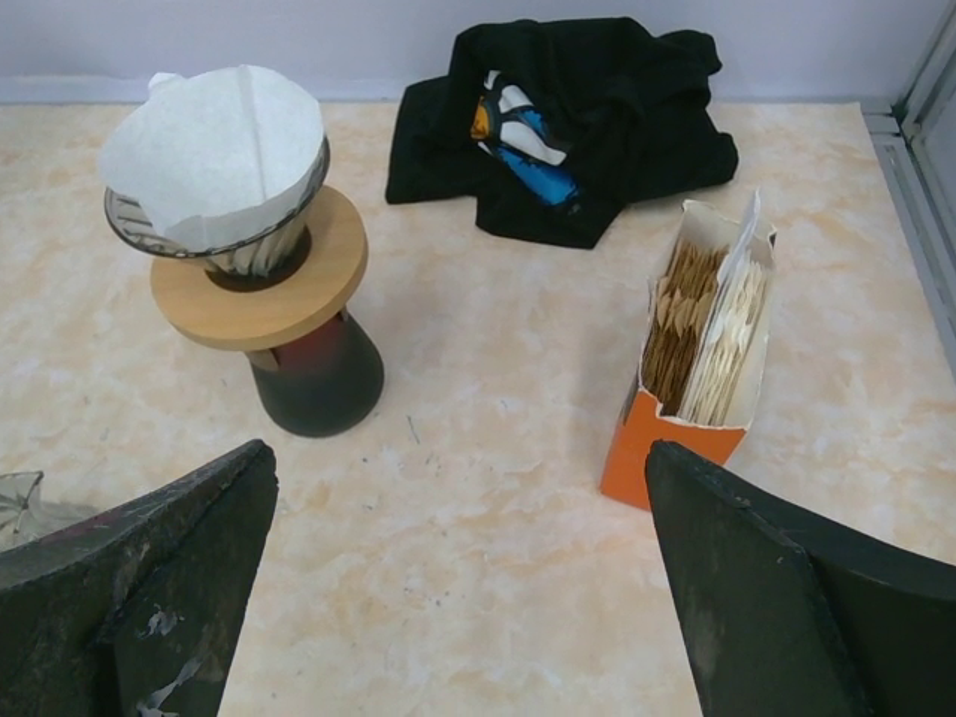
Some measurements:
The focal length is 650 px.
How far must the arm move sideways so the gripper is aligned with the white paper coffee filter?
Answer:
left: 13.4 centimeters
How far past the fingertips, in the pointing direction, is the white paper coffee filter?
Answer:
approx. 22.3 centimeters
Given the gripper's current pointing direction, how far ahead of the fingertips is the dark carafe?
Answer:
approx. 17.8 centimeters
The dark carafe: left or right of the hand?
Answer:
left
